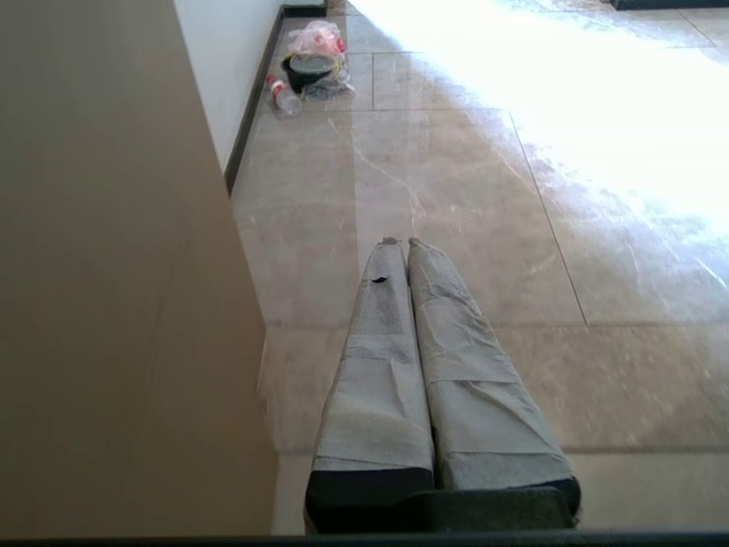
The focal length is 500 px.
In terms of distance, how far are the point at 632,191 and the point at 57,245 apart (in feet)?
4.174

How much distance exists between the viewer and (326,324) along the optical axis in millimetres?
950

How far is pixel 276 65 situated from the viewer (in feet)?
5.738

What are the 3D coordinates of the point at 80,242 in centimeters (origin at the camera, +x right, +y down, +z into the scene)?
(-15.7, -1.7, 27.1)

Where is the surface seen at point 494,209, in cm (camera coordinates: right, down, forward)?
(30.7, -15.1, 117.3)

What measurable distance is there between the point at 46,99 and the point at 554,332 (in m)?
0.872

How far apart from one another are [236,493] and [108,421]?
0.970ft

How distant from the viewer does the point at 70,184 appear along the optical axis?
26.4 cm

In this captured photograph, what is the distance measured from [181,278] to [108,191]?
0.414 ft

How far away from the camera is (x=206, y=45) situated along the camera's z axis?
1.097m

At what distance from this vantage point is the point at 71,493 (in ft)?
0.829

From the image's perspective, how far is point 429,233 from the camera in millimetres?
1124

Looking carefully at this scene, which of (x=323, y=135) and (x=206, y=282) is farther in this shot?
(x=323, y=135)

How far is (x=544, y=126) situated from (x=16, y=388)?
1.461m

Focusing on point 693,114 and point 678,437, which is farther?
point 693,114

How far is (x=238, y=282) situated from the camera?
0.701 meters

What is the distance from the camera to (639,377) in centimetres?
85.3

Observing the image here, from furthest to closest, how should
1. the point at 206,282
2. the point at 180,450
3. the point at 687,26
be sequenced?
the point at 687,26, the point at 206,282, the point at 180,450

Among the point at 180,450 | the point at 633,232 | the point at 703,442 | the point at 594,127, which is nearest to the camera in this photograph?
the point at 180,450

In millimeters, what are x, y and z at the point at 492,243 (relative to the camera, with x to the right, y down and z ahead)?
(281, -66, 1094)

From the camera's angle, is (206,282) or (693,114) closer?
(206,282)

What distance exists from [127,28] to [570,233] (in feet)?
3.252

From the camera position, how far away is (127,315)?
319 millimetres
